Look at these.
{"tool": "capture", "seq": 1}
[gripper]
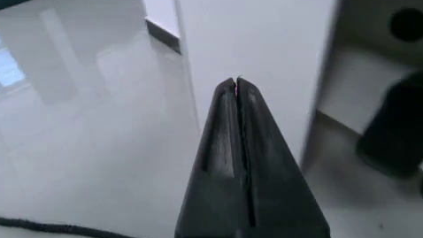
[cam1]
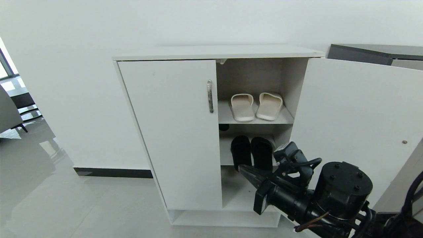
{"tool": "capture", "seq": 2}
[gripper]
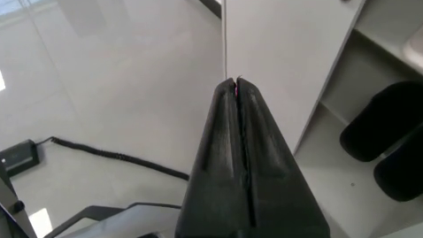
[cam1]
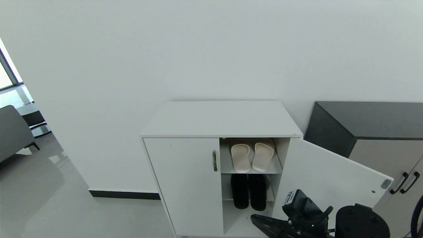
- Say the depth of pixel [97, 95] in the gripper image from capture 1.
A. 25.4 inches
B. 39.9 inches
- B. 39.9 inches
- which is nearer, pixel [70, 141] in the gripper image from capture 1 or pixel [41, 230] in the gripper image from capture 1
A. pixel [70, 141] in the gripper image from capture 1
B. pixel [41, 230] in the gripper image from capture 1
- B. pixel [41, 230] in the gripper image from capture 1
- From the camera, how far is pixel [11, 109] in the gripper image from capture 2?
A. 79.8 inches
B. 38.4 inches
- B. 38.4 inches
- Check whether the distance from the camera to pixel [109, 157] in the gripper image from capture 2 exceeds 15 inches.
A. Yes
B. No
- A. Yes
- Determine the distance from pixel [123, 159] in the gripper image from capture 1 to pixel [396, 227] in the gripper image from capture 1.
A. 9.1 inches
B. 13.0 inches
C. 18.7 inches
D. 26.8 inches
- D. 26.8 inches
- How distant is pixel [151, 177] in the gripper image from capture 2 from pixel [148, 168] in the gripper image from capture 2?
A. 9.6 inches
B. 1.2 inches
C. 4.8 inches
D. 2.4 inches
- B. 1.2 inches
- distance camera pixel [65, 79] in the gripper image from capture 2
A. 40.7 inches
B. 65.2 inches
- A. 40.7 inches
